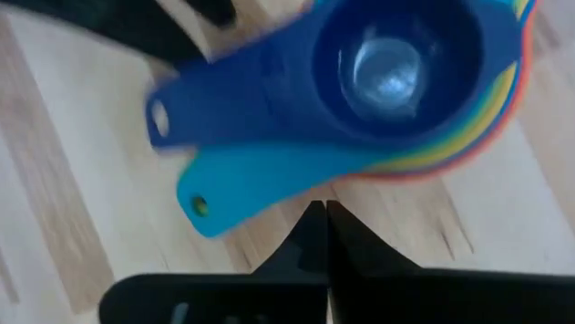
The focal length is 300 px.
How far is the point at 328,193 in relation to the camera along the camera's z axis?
0.163 meters

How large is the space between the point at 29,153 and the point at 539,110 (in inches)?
12.39

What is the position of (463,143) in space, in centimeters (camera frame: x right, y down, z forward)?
(5.6, -0.6, 9.2)

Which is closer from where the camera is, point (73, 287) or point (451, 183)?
point (451, 183)

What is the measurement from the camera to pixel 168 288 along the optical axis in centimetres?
3.4

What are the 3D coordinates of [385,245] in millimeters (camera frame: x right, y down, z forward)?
(23, 20, 70)

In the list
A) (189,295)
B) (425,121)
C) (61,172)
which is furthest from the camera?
(61,172)

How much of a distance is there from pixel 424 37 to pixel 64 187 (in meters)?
0.237

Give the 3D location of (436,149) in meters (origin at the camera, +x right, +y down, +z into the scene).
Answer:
(0.047, -0.004, 0.092)

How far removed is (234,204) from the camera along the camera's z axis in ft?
0.356

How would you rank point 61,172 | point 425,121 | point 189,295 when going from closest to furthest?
1. point 189,295
2. point 425,121
3. point 61,172

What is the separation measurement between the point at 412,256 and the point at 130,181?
0.580ft

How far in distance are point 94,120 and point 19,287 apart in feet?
0.467

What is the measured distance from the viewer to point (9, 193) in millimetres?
217

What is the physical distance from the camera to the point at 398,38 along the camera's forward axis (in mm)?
100

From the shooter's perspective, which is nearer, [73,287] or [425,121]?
[425,121]

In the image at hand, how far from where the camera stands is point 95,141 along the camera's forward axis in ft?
0.648

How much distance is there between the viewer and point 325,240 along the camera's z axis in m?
0.081

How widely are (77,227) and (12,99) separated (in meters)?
0.104

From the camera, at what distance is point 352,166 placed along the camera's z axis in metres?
0.094

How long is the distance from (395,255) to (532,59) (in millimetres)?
137

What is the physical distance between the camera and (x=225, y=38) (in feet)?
0.571

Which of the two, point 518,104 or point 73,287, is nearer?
point 518,104
